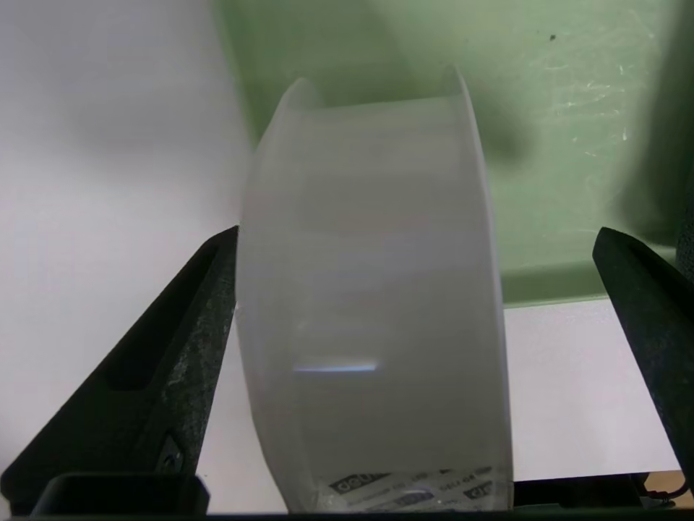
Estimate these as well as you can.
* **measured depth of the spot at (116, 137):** 0.155 meters
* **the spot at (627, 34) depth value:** 0.121 meters
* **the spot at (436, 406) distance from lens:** 0.071 meters
